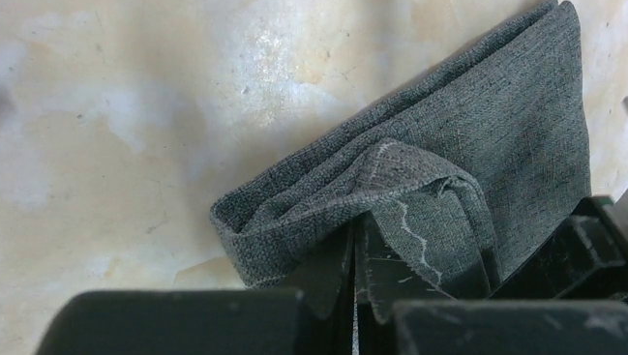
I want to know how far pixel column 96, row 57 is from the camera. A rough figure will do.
~103 mm

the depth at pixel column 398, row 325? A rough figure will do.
~33 mm

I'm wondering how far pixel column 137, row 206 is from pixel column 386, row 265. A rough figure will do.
~71 mm

